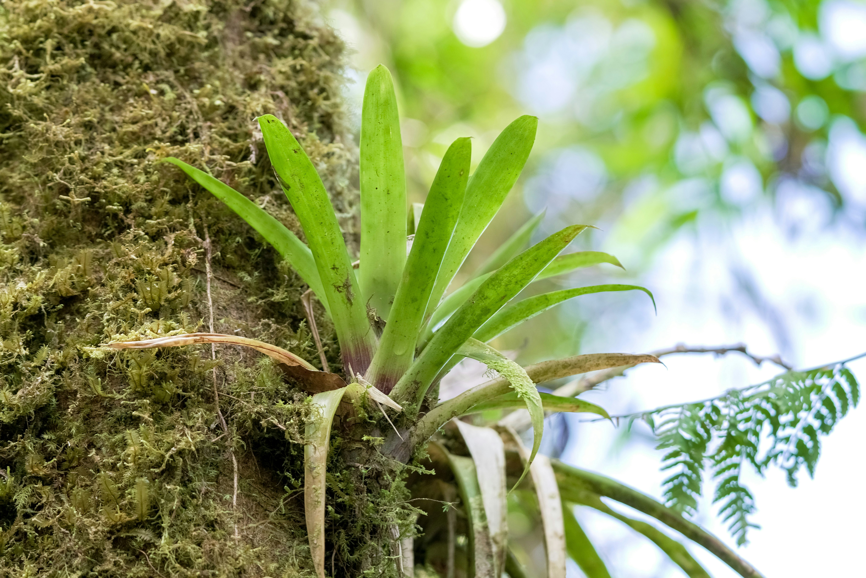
longest side of the green leaf seen at (323, 242) (centimeters):
17.8
distance from camera to the dried leaf sheath seen at (270, 350) (centimeters):
44.9
